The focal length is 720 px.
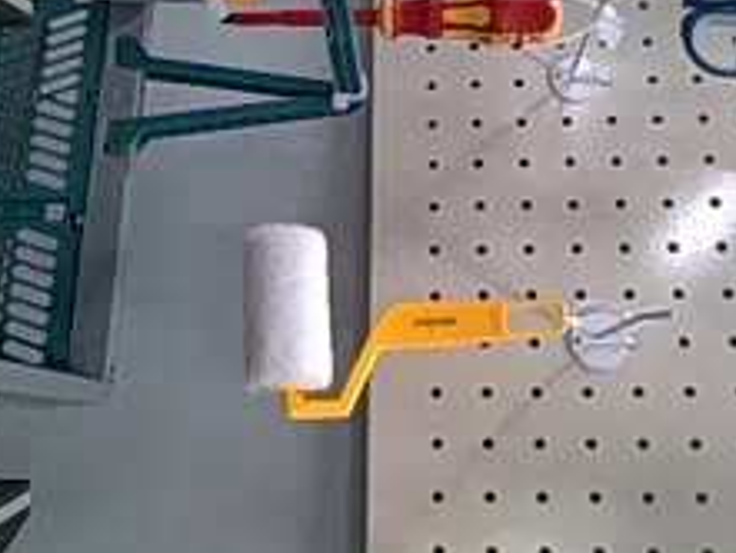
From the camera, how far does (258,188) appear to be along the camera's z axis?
1.645ft

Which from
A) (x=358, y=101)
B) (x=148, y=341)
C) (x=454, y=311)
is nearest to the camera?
(x=358, y=101)

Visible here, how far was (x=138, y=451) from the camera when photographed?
454 mm

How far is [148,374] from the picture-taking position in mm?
468

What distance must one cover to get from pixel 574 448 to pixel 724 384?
0.09 metres

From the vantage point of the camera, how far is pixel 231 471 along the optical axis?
446 millimetres

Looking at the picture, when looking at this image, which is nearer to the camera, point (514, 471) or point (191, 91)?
point (514, 471)

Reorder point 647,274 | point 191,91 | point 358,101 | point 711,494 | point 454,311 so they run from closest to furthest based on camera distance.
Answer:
point 358,101
point 454,311
point 711,494
point 647,274
point 191,91

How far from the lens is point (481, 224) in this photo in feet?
1.48

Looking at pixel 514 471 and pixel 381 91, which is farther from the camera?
pixel 381 91

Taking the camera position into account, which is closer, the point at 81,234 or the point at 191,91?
the point at 81,234

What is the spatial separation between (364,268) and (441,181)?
7.6 cm

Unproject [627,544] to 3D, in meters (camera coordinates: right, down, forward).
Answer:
(0.141, 0.146, 0.396)

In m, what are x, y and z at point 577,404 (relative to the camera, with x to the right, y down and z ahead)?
(0.121, 0.074, 0.417)

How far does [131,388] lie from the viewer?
1.529 feet

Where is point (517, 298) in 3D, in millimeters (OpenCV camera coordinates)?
(90, 13, 436)

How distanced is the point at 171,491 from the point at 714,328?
34.0 centimetres

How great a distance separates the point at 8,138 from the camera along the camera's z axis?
351 mm

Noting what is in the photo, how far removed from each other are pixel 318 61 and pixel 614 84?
0.687 feet

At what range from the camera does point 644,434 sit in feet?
1.34

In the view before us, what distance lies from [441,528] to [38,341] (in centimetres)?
23.4

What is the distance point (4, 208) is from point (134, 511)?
20.6 centimetres

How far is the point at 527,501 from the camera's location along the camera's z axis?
0.41m
